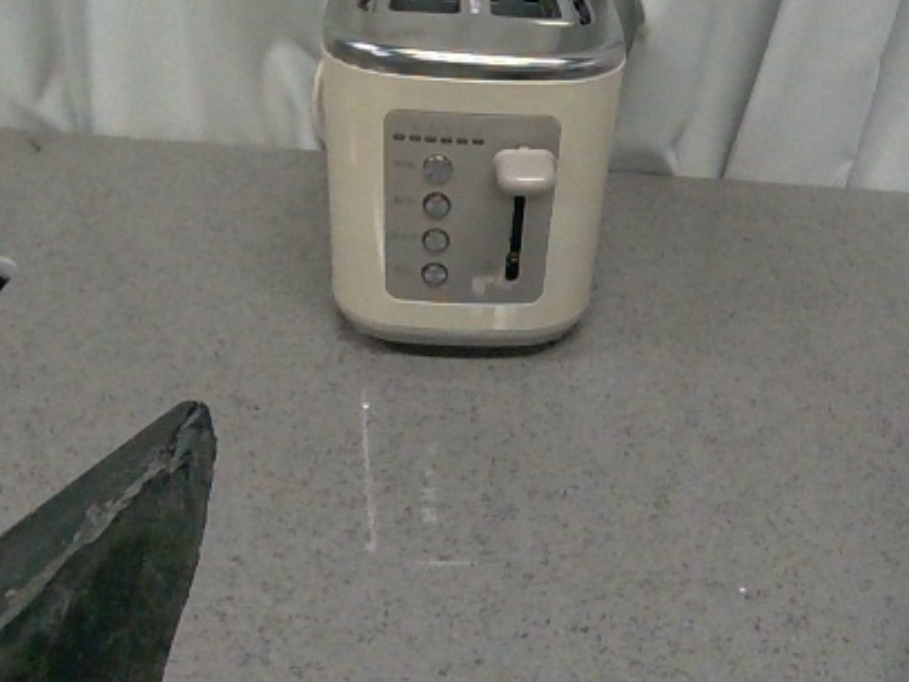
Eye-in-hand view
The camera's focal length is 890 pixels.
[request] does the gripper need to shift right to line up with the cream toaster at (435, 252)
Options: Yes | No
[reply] No
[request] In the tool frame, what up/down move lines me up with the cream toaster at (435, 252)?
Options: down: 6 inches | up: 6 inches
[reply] down: 6 inches
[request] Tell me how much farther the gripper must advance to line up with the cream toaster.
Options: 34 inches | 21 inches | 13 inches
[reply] 13 inches
